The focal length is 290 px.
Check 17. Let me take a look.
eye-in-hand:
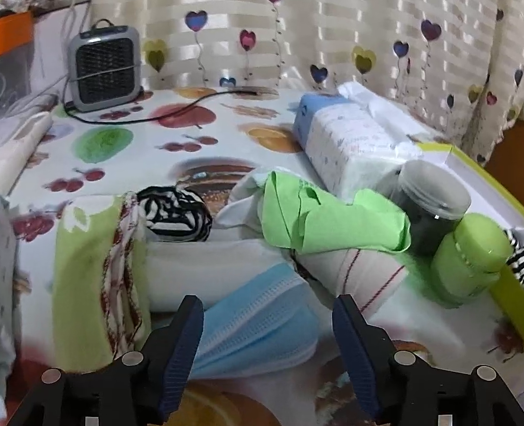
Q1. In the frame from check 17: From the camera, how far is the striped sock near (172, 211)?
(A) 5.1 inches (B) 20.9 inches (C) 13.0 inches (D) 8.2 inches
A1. D

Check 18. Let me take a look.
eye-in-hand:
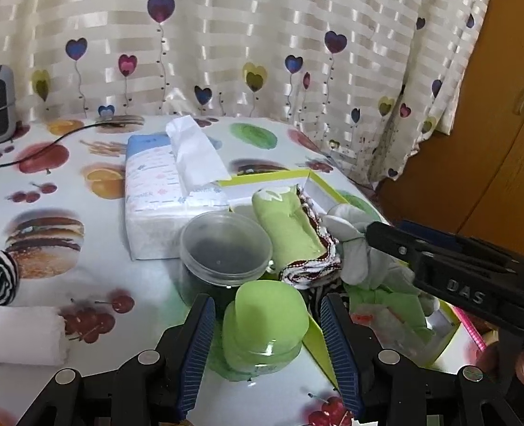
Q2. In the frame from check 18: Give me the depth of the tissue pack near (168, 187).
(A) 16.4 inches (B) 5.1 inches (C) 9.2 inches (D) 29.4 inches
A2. C

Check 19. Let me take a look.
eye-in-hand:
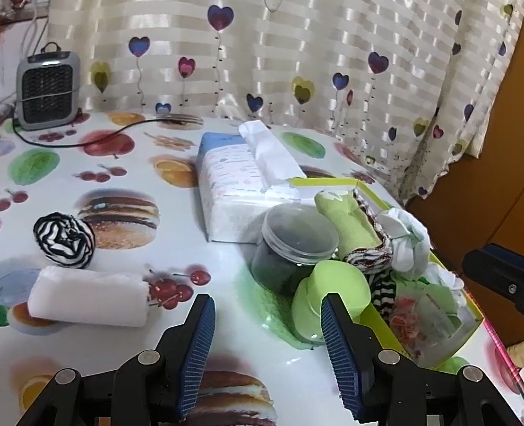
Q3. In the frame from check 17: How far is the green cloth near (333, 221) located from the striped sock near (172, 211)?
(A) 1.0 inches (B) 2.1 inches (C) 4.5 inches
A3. C

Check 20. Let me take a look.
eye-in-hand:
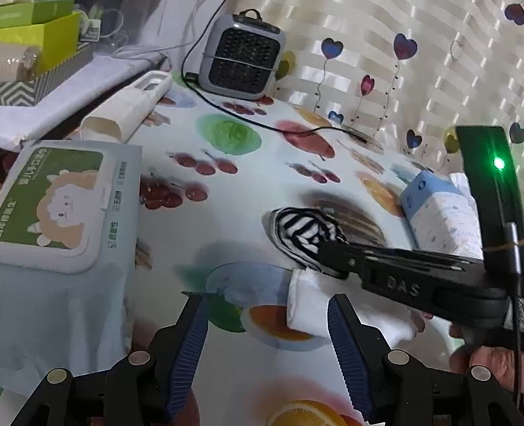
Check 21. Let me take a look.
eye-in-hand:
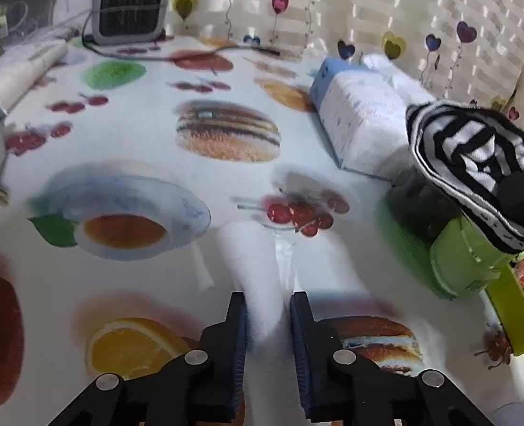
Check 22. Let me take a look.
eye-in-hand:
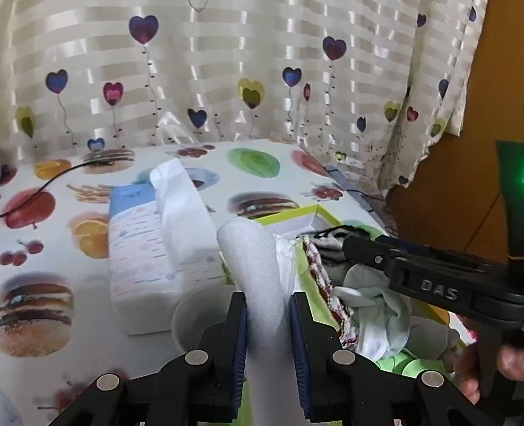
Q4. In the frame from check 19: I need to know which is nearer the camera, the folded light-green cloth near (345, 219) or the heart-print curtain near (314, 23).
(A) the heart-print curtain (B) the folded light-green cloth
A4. B

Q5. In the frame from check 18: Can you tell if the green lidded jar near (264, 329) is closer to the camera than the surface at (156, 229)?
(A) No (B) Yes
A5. B

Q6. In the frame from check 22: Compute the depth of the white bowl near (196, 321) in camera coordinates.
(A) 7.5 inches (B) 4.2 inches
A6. A

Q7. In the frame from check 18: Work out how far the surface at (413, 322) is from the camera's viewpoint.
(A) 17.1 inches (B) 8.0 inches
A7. B

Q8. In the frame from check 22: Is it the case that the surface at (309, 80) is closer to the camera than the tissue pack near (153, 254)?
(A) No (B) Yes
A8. A

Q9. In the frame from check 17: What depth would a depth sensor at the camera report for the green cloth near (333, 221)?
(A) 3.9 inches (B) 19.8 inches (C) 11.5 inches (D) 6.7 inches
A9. D

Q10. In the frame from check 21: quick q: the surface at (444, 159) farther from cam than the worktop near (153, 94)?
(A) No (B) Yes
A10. A

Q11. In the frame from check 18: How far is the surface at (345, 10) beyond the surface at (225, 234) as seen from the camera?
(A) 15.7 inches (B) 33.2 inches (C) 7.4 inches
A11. A

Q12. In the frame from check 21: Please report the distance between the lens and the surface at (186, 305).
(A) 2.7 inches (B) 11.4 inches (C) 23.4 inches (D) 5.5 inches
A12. D

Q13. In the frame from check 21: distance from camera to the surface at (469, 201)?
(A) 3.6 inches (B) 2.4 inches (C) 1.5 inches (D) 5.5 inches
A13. A

